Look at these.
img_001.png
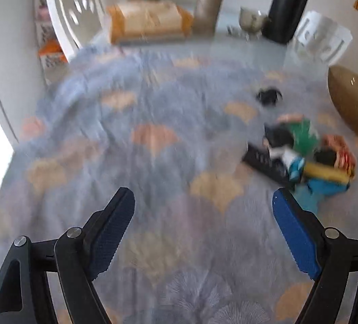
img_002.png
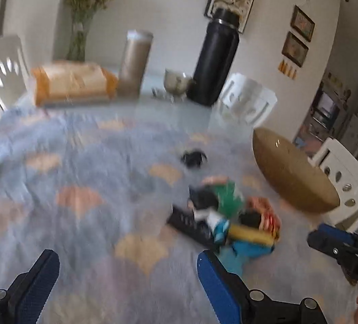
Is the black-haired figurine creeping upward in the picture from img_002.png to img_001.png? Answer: yes
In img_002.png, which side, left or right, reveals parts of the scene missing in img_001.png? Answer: right
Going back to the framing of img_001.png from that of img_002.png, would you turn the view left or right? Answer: left
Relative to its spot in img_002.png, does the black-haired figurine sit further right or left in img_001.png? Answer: right
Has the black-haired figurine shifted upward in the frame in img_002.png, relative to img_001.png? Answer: no
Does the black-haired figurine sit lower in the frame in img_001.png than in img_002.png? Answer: no
